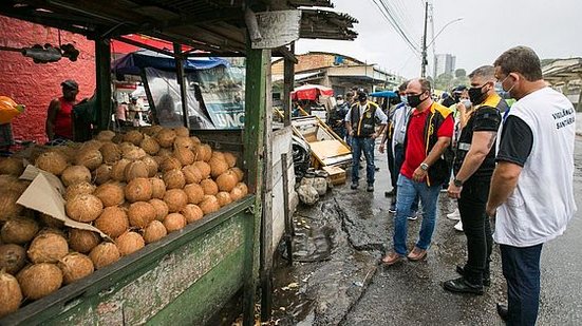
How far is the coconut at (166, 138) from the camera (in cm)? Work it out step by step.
Endpoints: (155, 136), (176, 136)
Actual size ≈ 17.9 cm
Size in pixels = 176 - 155 = 21 px
Focal length ≈ 350 px
Depth = focal length × actual size / size in pixels = 350 × 17.9 / 21 = 298.3 cm
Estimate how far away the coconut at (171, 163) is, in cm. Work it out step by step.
Endpoints: (160, 164), (181, 164)
Actual size ≈ 16.0 cm
Size in pixels = 181 - 160 = 21 px
Depth = focal length × actual size / size in pixels = 350 × 16.0 / 21 = 266.7 cm
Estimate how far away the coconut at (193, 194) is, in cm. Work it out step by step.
Endpoints: (183, 190), (203, 190)
Actual size ≈ 14.7 cm
Size in pixels = 203 - 183 = 20 px
Depth = focal length × actual size / size in pixels = 350 × 14.7 / 20 = 257.2 cm
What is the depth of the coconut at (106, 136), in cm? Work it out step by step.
Endpoints: (96, 135), (115, 135)
Actual size ≈ 16.9 cm
Size in pixels = 115 - 96 = 19 px
Depth = focal length × actual size / size in pixels = 350 × 16.9 / 19 = 311.3 cm
